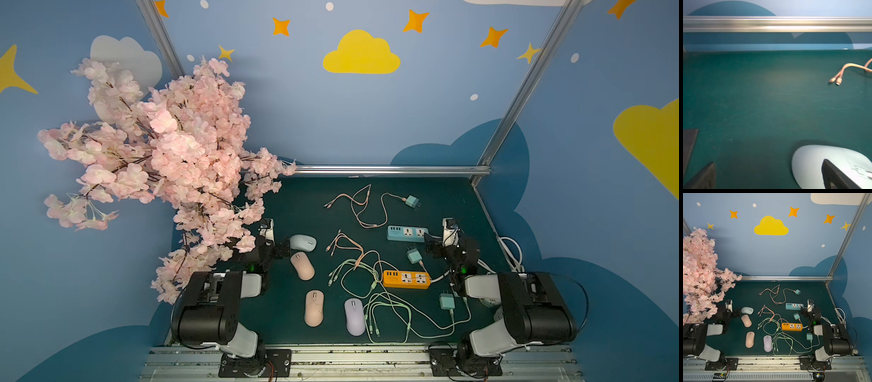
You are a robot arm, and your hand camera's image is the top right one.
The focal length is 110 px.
**what's the side-to-side gap from the fingers to the smooth domed pale-blue mouse at pixel (810, 161)**
55 mm right

**What's the camera's distance to the smooth domed pale-blue mouse at pixel (810, 161)?**
approx. 138 mm

